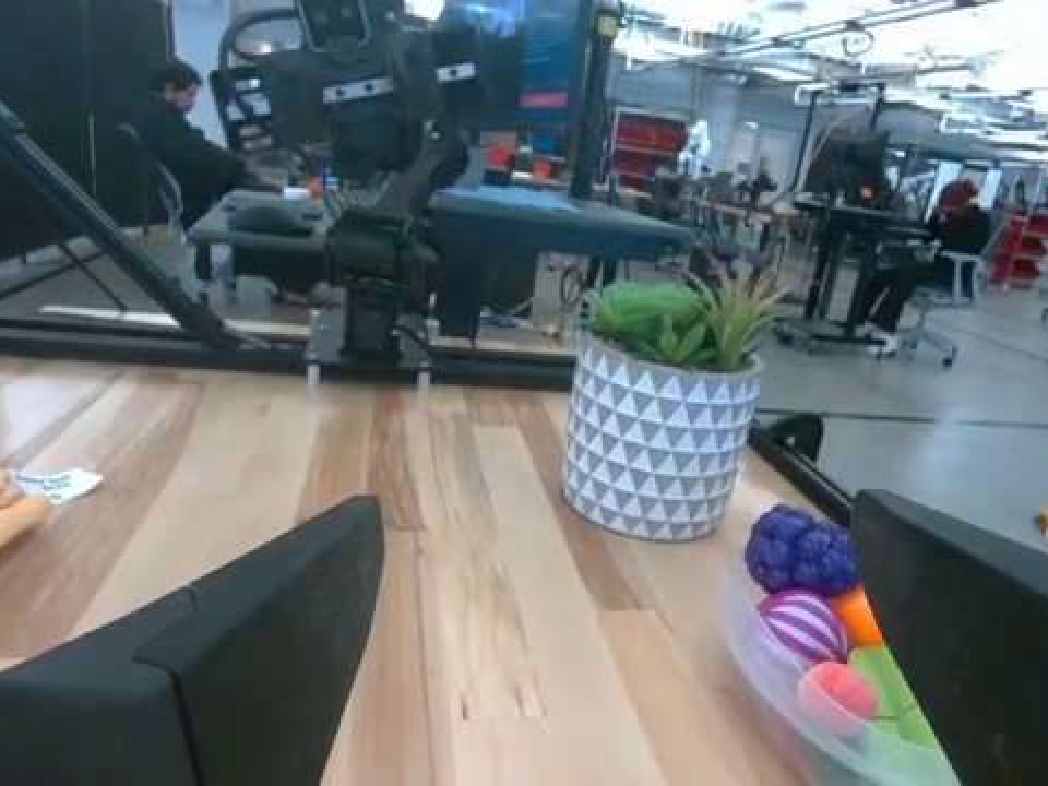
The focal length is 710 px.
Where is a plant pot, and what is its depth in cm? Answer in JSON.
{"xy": [660, 418], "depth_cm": 45.8}
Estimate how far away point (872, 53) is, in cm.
496.5
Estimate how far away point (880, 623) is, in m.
0.099
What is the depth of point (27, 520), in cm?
38.4
